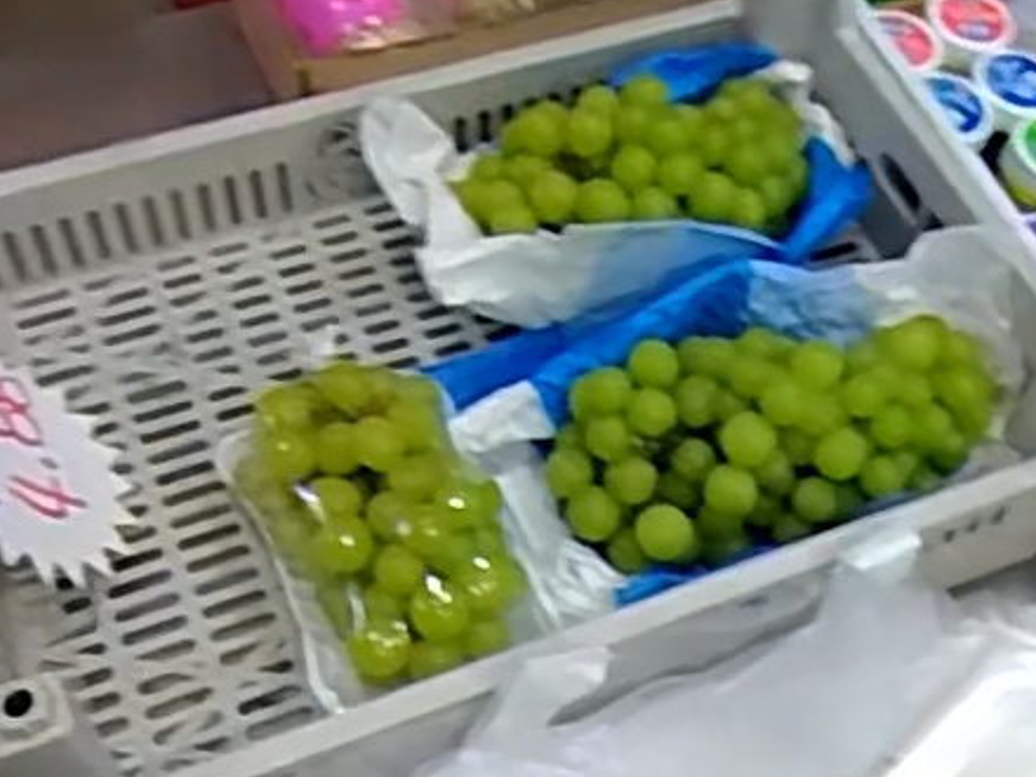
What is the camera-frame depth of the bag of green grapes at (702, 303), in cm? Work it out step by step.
Edge pixels: (454, 419), (1017, 348)
True span across the line of sight ≈ 29.1 cm
Span in pixels = √((1017 − 454)² + (419 − 348)²) = 567 px
Focal length ≈ 1400 px
Depth = focal length × true span / span in pixels = 1400 × 29.1 / 567 = 71.9 cm
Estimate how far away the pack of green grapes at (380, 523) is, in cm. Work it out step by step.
Edge pixels: (297, 377), (473, 661)
True span across the line of sight ≈ 16.2 cm
Span in pixels = √((473 − 297)² + (661 − 377)²) = 334 px
Depth = focal length × true span / span in pixels = 1400 × 16.2 / 334 = 67.9 cm
